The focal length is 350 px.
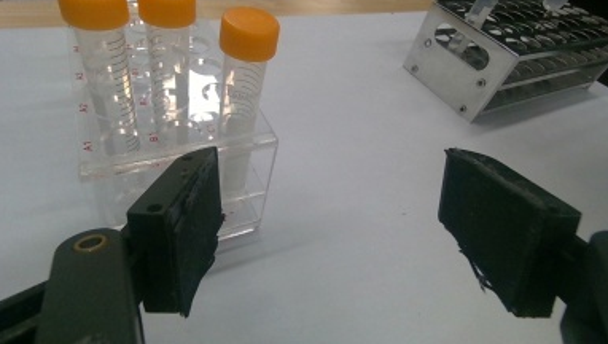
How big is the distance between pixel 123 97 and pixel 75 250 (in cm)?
9.4

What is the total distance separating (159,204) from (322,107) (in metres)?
0.245

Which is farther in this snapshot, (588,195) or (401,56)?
(401,56)

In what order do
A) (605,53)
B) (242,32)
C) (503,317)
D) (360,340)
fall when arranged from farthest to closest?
1. (605,53)
2. (503,317)
3. (360,340)
4. (242,32)

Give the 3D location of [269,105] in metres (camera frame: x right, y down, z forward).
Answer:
(-0.029, -0.055, 0.288)

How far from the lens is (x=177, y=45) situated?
0.134m

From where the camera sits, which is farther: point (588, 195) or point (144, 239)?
point (588, 195)

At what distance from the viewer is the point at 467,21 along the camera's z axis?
1.031 ft

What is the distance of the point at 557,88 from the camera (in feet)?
1.283

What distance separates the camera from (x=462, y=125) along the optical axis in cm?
33.0

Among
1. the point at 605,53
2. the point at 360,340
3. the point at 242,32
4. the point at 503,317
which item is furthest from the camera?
the point at 605,53

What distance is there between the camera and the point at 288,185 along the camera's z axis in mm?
233

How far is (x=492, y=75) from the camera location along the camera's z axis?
30.5 cm

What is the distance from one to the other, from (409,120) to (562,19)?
22.8cm

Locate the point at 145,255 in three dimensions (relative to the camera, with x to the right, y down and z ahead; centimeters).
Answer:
(-3.1, 1.7, 6.8)

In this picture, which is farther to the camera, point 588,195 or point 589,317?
point 588,195

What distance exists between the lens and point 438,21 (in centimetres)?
33.5

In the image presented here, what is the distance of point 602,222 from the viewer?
0.276 metres

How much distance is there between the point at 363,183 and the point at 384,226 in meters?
0.036

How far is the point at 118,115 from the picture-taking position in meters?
0.143

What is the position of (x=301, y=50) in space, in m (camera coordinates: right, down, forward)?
(-0.003, -0.129, 0.363)

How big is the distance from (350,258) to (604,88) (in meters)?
0.482

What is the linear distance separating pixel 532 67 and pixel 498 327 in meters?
0.241
